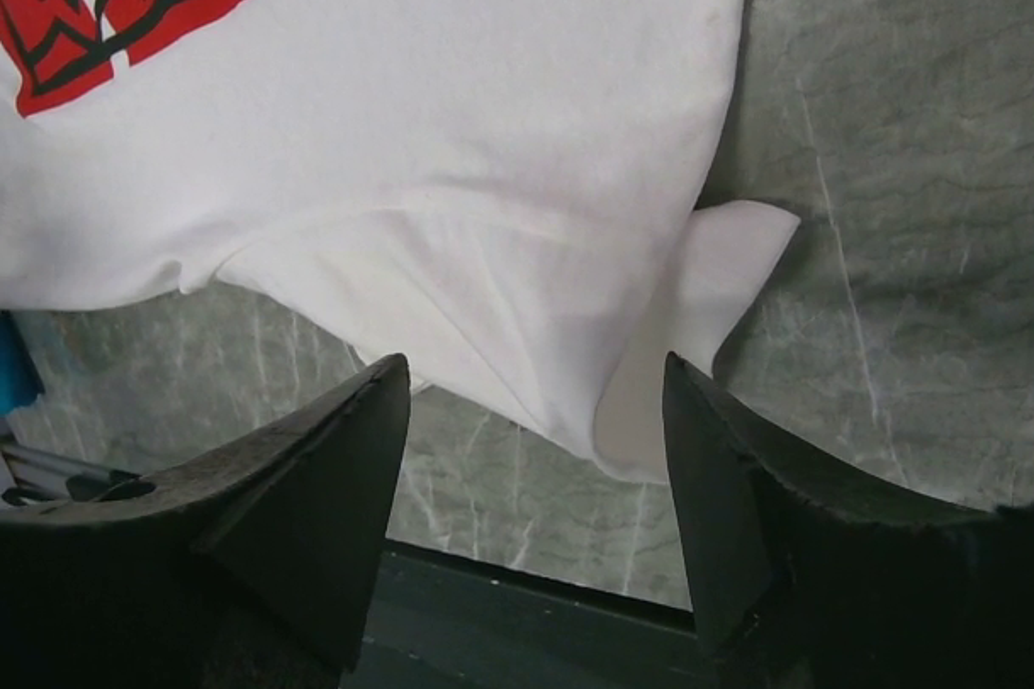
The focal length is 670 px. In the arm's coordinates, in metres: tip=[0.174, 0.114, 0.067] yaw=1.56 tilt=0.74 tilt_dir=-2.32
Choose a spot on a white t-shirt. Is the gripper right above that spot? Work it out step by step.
White t-shirt: at (420, 114)
Where the gripper would land: (636, 298)
Error right in the image ≈ -0.085 m
Error up in the image ≈ 0.042 m
Image right, in the arm's axes = (cos(yaw), sin(yaw)) = (cos(1.56), sin(1.56)) = (0.011, 1.000)
Image up, in the arm's axes = (-sin(yaw), cos(yaw)) = (-1.000, 0.011)
Move = error right × image right + error up × image up = -0.085 × (0.011, 1.000) + 0.042 × (-1.000, 0.011) = (-0.043, -0.085) m
Goal = tip + move = (0.174, 0.114) + (-0.043, -0.085) = (0.131, 0.029) m
Length of the move = √((-0.043)² + (-0.085)²) = 0.095 m
Lined up (within 0.02 m)? 0.095 ≥ 0.02, so no
